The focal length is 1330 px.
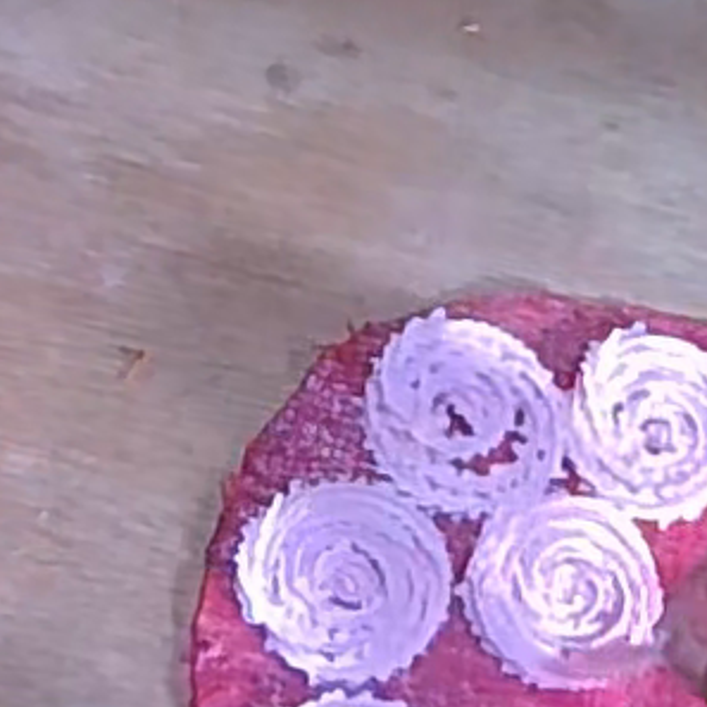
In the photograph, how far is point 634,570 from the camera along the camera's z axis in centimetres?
53.6

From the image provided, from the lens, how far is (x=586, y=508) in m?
0.55

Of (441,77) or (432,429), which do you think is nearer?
(432,429)

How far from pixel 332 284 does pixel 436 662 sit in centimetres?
16.3

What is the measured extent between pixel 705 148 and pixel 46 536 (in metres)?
0.35

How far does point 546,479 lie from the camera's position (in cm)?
54.8

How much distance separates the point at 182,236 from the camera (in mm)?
575

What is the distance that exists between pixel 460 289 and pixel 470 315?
20mm

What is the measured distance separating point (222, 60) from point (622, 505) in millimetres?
266

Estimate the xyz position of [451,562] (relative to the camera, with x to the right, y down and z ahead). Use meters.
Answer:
(0.037, 0.080, 0.527)

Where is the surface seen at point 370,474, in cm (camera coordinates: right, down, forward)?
(0.6, 4.7, 53.6)

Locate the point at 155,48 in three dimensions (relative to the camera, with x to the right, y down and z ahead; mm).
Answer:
(-92, -143, 611)

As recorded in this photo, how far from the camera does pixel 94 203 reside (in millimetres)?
574

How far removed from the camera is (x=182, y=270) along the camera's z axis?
0.57 metres

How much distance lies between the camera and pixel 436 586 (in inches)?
20.56

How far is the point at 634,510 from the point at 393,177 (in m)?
0.18

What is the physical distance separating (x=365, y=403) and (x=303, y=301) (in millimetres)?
56

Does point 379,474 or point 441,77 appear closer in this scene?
point 379,474

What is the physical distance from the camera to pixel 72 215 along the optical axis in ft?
1.87

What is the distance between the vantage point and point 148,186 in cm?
58.2
